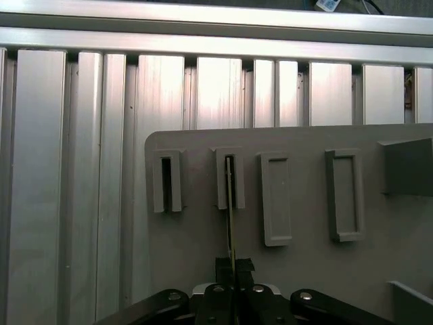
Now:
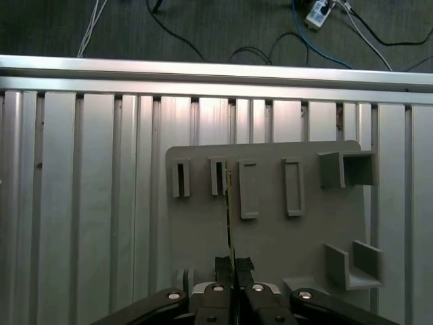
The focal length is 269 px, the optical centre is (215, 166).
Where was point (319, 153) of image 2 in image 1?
[383, 142]
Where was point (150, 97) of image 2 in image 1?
[122, 57]
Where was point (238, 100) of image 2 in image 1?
[257, 62]
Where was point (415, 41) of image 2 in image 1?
out of view
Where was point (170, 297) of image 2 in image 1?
on the gripper
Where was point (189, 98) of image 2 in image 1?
[181, 58]
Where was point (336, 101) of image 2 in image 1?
[404, 65]
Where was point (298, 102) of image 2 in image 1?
[348, 66]
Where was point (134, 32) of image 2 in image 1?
hidden
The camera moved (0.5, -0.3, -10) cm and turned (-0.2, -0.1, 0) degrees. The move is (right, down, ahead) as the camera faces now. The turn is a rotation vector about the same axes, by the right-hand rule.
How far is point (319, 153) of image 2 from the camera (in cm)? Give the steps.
Same point in image 1: (383, 142)
Lens distortion: small
Corrected for the turn = (383, 142) rotated by (0.2, 0.1, 0) degrees = (384, 141)
Parallax in x = 384 - 319 = 65 px
Pixels from centre = 384 - 215 = 169 px
Depth = (focal length * move right - pixels from centre * move ahead) / parallax = (269 * 0.5 - 169 * (-10)) / 65 = (134.5 - (-1690)) / 65 = 1824.5 / 65 = 28.1 cm
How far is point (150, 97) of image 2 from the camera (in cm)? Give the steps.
Same point in image 1: (122, 57)
Lens distortion: small
Corrected for the turn = (122, 57) rotated by (0.2, 0.1, 0) degrees = (122, 56)
Parallax in y = 56 - 97 = -41 px
Pixels from centre = 56 - 166 = -110 px
Depth = (focal length * move down - pixels from centre * move ahead) / parallax = (269 * (-0.3) - (-110) * (-10)) / (-41) = (-80.7 - 1100) / (-41) = -1180.7 / (-41) = 28.8 cm
